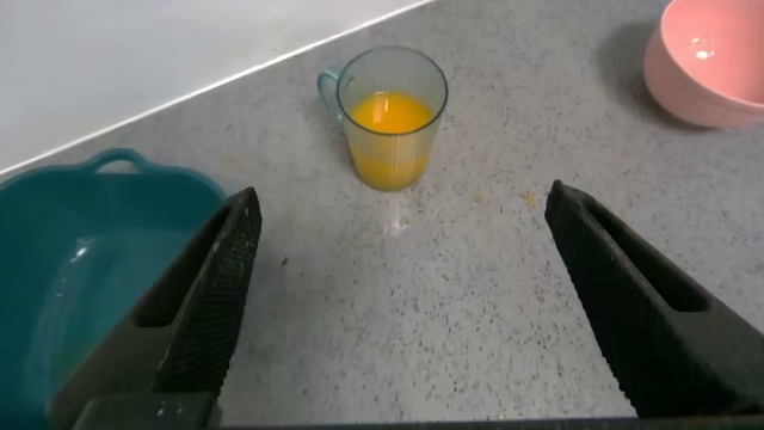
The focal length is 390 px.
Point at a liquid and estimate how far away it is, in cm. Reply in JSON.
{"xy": [390, 157], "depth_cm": 30.1}
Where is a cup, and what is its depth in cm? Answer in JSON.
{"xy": [394, 71], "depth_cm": 31.5}
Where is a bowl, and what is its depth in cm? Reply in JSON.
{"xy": [704, 54], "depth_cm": 39.9}
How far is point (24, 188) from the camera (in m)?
0.298
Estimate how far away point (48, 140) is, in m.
0.390
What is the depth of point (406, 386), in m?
0.309
